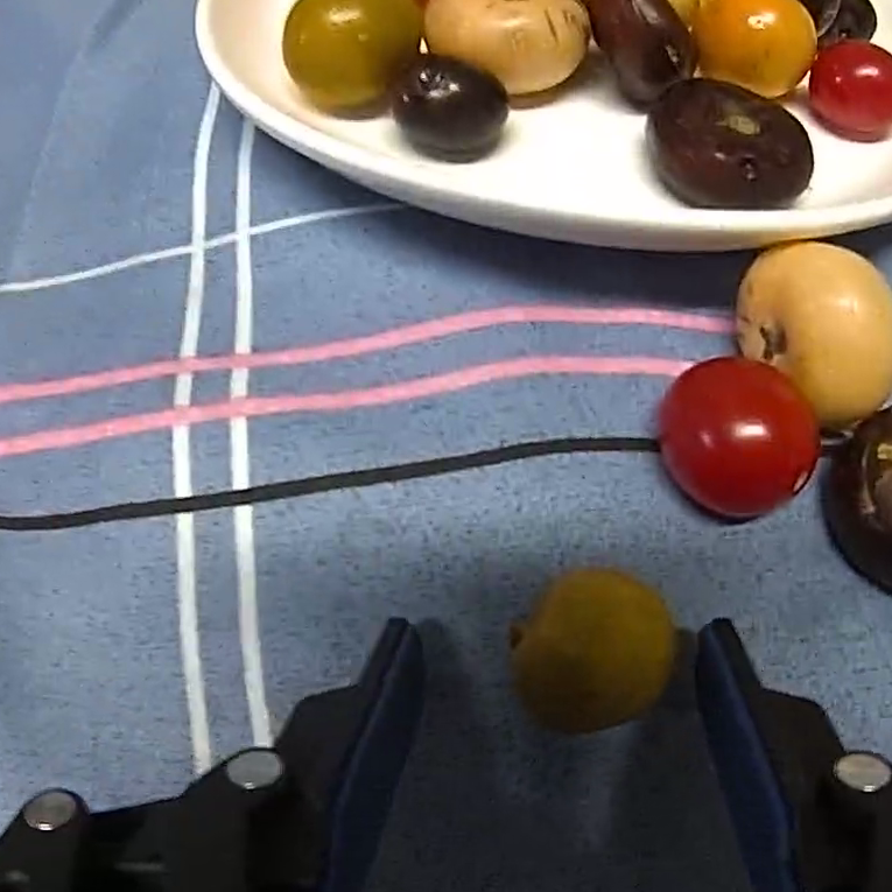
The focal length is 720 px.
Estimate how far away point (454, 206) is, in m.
0.14
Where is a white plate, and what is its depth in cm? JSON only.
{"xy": [581, 171], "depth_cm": 17.7}
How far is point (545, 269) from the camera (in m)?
0.17
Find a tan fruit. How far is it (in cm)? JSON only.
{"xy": [816, 328], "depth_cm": 13.4}
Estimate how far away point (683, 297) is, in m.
0.17
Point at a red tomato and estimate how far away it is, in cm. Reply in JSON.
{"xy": [741, 435], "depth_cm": 12.9}
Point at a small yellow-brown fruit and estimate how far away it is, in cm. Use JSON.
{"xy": [592, 664], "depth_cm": 11.2}
